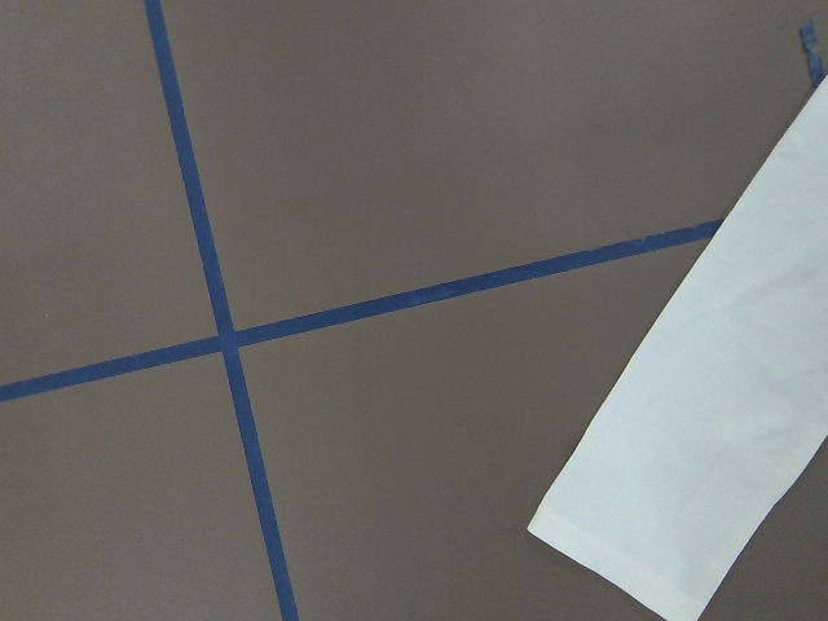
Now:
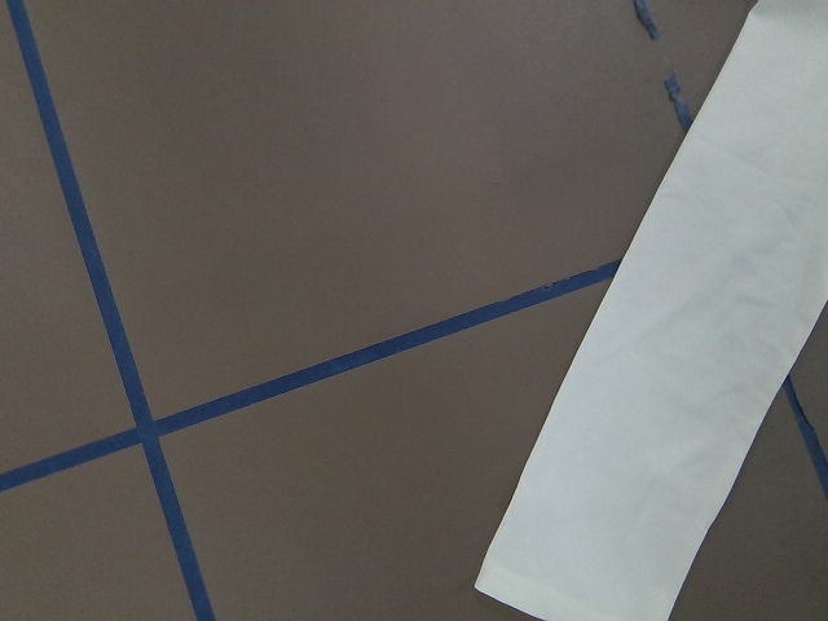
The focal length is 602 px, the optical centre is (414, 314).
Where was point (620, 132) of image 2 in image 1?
[741, 82]
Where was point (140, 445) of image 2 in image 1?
[220, 353]
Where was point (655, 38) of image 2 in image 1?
out of view
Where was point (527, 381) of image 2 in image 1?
[606, 334]
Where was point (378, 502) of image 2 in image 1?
[442, 435]
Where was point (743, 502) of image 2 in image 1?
[814, 484]
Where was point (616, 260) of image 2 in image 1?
[717, 220]
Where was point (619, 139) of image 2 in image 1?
[739, 89]
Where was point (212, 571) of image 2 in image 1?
[279, 479]
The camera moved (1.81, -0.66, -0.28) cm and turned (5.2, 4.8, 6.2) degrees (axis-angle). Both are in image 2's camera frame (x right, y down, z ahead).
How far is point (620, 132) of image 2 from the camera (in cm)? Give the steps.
Same point in image 1: (741, 82)
Lens distortion: small
Corrected for the turn = (741, 82) rotated by (-5.2, -4.8, -6.2) degrees = (648, 122)
Shift in x = 648 - 620 = 28 px
Pixels from centre = 648 - 414 = 234 px
Depth = (focal length * move right - pixels from centre * move ahead) / shift = (602 * 1.81 - 234 * (-0.28)) / 28 = (1089.62 - (-65.52)) / 28 = 1155.14 / 28 = 41.3 cm
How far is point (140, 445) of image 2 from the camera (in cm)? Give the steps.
Same point in image 1: (220, 353)
Lens distortion: small
Corrected for the turn = (220, 353) rotated by (-5.2, -4.8, -6.2) degrees = (169, 435)
Shift in x = 169 - 140 = 29 px
Pixels from centre = 169 - 414 = -245 px
Depth = (focal length * move right - pixels from centre * move ahead) / shift = (602 * 1.81 - (-245) * (-0.28)) / 29 = (1089.62 - 68.6) / 29 = 1021.02 / 29 = 35.2 cm
